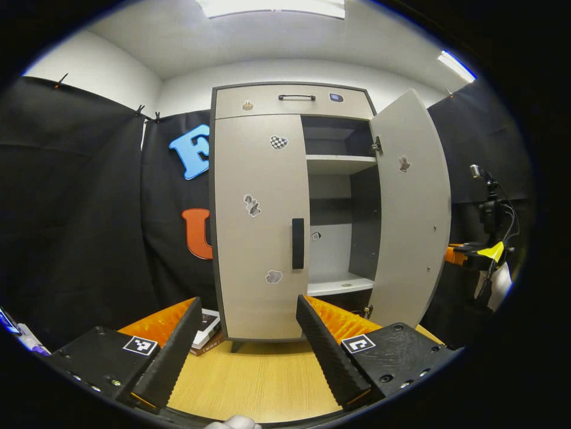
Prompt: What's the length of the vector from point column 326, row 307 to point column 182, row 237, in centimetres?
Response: 91.1 centimetres

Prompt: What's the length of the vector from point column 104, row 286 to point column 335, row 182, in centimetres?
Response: 113.6 centimetres

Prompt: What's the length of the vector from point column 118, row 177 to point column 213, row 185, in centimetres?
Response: 62.4 centimetres

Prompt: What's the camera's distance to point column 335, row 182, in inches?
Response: 29.5 inches

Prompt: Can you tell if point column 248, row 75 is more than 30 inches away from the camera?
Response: yes

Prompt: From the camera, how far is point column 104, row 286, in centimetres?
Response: 48.5 centimetres

